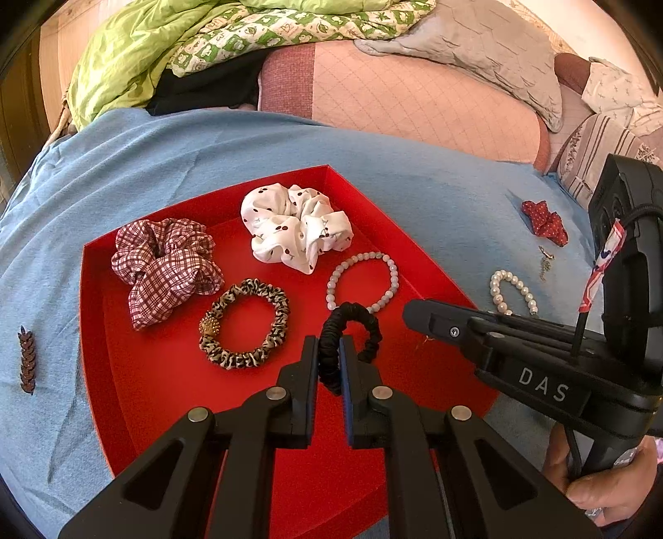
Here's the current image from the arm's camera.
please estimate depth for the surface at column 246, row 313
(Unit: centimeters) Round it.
The z-distance from the camera to the surface at column 246, row 313 is 16 centimeters.

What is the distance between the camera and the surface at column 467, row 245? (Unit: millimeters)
Looking through the camera, the surface at column 467, row 245 is about 248 millimeters away.

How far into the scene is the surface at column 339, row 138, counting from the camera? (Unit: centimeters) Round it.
The surface at column 339, row 138 is at a depth of 37 centimeters.

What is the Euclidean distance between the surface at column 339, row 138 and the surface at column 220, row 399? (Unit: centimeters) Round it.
In the real scene, the surface at column 339, row 138 and the surface at column 220, row 399 are separated by 39 centimeters, point to point.

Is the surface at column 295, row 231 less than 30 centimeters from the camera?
Yep.

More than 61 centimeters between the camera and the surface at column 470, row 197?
Nope.

